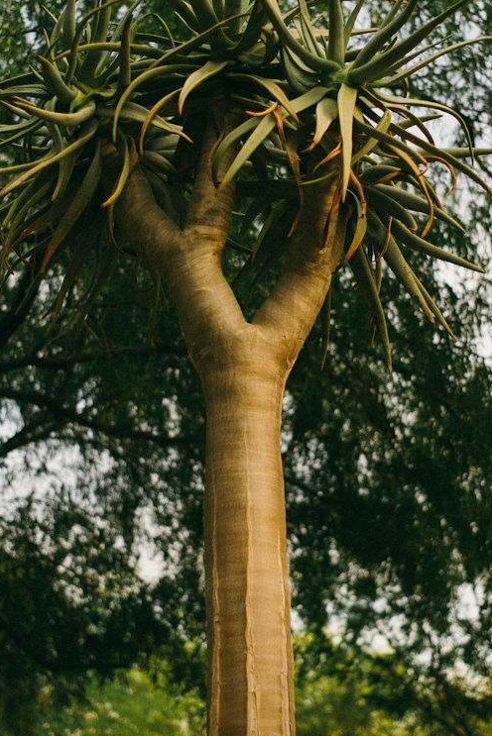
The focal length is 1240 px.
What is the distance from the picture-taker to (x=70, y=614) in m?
11.7

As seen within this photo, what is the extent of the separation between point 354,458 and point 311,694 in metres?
12.5

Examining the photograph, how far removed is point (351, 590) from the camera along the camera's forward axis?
1178 centimetres

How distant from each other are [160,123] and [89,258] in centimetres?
407

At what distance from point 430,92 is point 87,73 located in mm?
4594

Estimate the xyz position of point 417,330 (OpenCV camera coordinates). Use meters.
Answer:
(1.31, -0.29, 9.43)

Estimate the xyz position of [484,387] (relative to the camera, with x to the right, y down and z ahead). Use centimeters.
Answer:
(181, 15, 938)

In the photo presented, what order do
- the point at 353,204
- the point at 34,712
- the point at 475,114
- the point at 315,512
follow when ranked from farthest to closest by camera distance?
the point at 34,712, the point at 315,512, the point at 475,114, the point at 353,204

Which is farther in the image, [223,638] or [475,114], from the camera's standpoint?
[475,114]

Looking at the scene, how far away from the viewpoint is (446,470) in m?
9.82

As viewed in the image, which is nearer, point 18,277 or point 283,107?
point 283,107

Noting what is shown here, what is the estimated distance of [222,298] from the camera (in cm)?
449

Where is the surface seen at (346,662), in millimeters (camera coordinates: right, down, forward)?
(1052, 3076, 12980)

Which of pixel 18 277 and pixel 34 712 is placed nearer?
pixel 18 277

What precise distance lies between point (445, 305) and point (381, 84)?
4.58 metres

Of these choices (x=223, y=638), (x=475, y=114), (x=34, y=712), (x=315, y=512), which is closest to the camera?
(x=223, y=638)

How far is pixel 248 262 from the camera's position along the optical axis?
540 cm

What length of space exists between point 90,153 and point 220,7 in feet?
2.60

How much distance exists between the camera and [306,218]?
4817mm

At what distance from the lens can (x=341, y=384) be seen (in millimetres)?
9873

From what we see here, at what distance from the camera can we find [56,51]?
17.1 ft

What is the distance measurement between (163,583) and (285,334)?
7.63 m

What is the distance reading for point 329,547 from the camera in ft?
37.5
